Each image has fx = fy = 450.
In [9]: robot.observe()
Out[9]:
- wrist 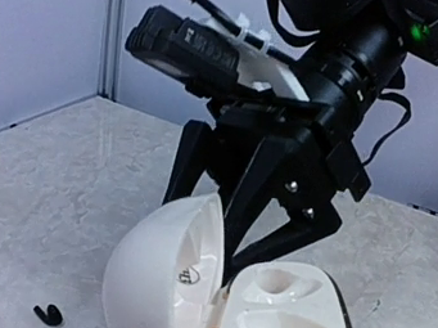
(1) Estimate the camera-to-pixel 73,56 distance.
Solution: 82.8 centimetres
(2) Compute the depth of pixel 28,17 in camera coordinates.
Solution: 69.9 centimetres
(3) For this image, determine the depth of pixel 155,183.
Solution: 61.4 centimetres
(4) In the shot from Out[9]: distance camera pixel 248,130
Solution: 24.2 centimetres
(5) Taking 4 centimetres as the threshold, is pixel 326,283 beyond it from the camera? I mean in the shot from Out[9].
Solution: Yes
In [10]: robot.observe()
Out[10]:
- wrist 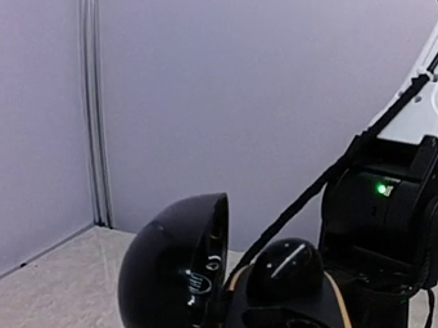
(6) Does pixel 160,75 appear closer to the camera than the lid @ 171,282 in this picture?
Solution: No
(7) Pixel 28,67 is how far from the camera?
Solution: 78.5 centimetres
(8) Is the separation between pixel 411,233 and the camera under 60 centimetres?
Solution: Yes
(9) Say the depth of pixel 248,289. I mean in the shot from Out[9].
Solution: 8.3 centimetres
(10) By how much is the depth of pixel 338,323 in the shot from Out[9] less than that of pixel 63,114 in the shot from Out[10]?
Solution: 81.5 centimetres
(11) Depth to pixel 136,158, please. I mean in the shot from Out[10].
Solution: 94.8 centimetres
